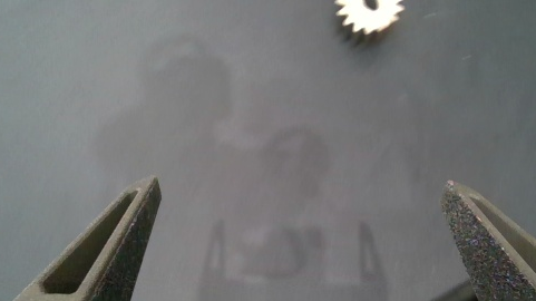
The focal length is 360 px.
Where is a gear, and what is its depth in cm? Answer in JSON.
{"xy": [366, 21], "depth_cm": 24.6}
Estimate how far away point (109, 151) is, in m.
0.268
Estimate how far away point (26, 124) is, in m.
0.268
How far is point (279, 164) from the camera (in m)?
0.268
